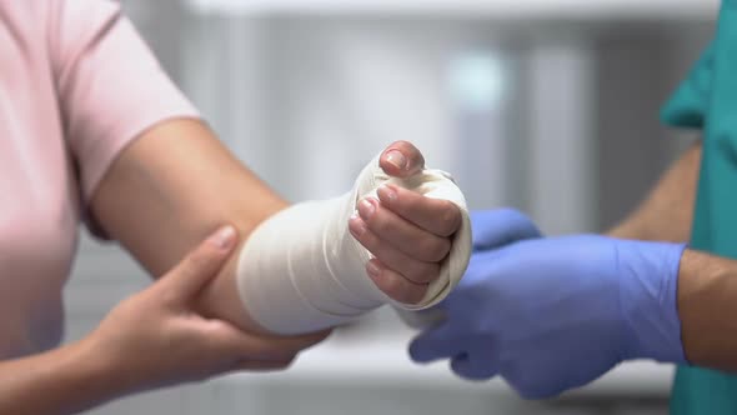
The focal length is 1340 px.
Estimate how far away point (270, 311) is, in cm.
84.5
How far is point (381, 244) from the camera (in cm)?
69.4
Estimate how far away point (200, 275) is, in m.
0.860
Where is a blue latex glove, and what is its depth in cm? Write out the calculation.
Position in the image: (560, 313)
Endpoints: (412, 343), (675, 290)
Apparent size = √((675 − 412)² + (343 − 290)²) = 268 px
Real size ≈ 17.5 cm
Distance from the camera = focal length × real size / apparent size = 1340 × 17.5 / 268 = 87.5 cm
